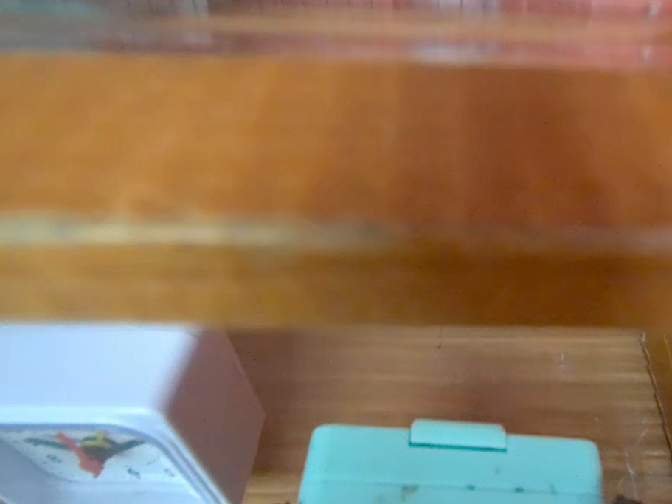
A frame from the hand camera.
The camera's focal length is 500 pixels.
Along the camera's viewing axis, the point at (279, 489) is 17.6cm out.
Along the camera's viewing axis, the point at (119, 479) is 15.4cm out.
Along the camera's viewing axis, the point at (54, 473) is 15.6cm out.
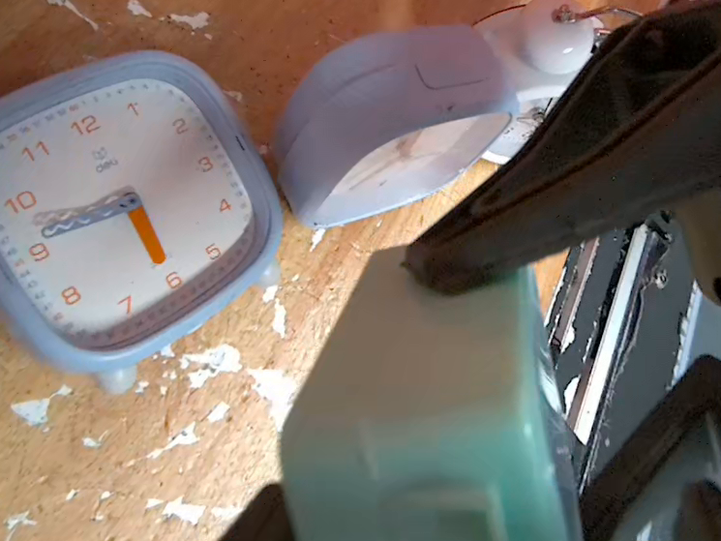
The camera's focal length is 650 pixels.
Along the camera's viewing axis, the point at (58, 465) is 25.7cm out.
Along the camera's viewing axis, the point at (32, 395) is 25.4cm out.
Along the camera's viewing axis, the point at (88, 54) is 26.7cm out.
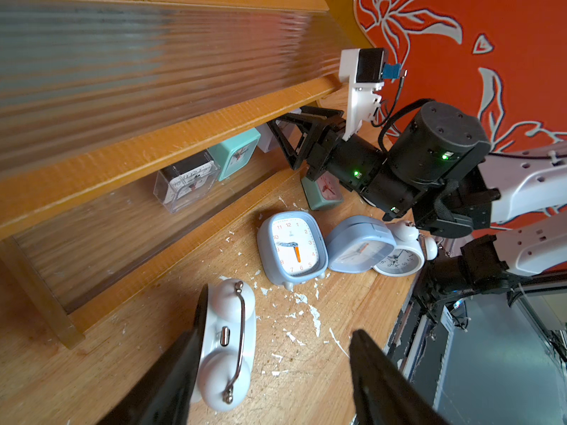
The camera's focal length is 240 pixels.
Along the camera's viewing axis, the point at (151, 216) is 26.7cm out.
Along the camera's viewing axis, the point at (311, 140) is 30.3cm out.
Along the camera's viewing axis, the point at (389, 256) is 41.4cm out.
